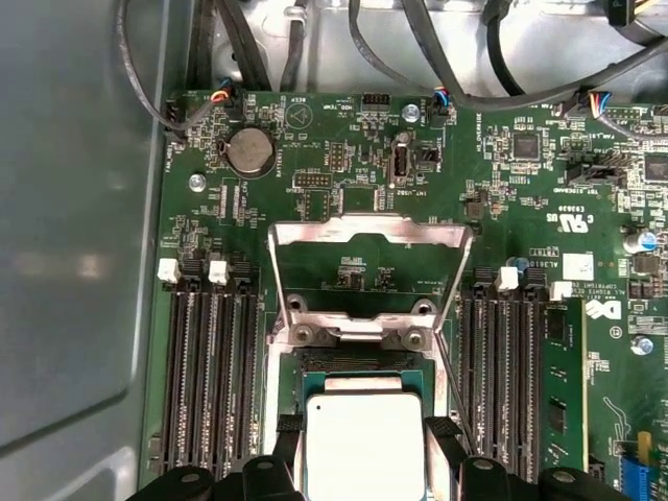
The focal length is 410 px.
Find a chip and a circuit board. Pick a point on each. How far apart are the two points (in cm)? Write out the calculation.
Chip: pixel (525, 143), depth ~ 18.4 cm
Circuit board: pixel (557, 195), depth ~ 18.2 cm
Offset in the image plane ~ 2.7 cm
Depth offset = 18.4 - 18.2 = 0.2 cm
Distance = sqrt(offset in the image plane**2 + depth offset**2) = sqrt(2.7**2 + 0.2**2) = 2.7 cm
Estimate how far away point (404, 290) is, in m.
0.179
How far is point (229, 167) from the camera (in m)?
0.185
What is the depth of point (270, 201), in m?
0.184
